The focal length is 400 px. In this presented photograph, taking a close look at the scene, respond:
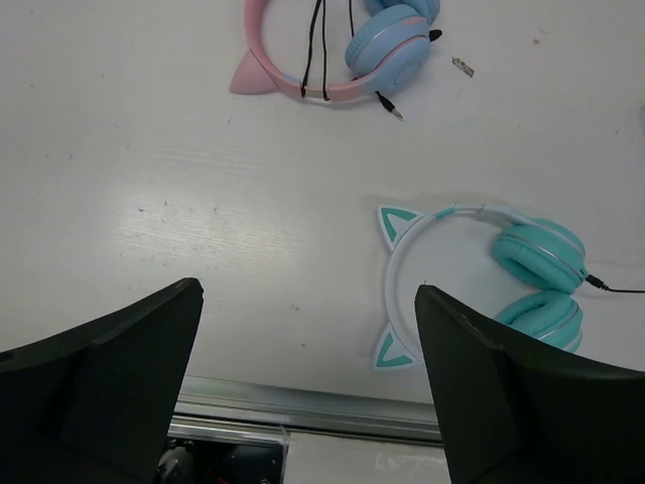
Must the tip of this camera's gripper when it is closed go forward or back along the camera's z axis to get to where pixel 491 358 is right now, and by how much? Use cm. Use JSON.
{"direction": "back", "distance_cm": 6.8}

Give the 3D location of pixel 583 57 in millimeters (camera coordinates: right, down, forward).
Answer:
(317, -229, 476)

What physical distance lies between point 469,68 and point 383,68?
0.14 m

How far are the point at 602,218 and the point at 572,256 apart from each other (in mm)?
135

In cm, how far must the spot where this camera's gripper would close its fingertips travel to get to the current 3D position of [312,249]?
27.5

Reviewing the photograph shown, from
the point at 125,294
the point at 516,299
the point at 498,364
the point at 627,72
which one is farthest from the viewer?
the point at 627,72

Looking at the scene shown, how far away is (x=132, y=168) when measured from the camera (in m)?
0.41

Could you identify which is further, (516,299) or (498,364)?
(516,299)

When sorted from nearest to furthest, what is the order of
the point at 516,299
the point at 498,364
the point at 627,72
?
the point at 498,364
the point at 516,299
the point at 627,72

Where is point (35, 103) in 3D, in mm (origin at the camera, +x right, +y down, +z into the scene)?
(-297, -147, 405)

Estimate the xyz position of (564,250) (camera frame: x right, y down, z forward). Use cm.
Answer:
(23.1, 0.5, 37.3)

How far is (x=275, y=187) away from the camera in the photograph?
16.74 inches

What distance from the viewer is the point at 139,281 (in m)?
0.40

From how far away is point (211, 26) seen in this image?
43.1 centimetres

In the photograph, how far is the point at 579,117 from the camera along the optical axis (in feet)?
1.54

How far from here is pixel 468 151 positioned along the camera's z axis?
1.481ft

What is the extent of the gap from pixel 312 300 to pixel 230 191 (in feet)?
0.48

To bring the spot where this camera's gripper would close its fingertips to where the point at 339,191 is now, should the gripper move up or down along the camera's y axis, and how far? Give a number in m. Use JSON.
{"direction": "up", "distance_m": 0.076}

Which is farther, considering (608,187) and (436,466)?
(608,187)

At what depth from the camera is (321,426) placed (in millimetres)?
412

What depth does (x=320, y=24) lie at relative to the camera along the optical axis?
441 millimetres

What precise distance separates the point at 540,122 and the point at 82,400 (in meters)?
0.52

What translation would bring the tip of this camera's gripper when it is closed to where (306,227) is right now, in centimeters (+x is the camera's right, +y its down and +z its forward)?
(-1.1, -3.6, 27.6)

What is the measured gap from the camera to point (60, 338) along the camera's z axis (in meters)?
0.09

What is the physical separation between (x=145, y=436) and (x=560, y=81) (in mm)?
555

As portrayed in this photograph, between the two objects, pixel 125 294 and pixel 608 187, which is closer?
pixel 125 294

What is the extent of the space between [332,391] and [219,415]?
0.12 m
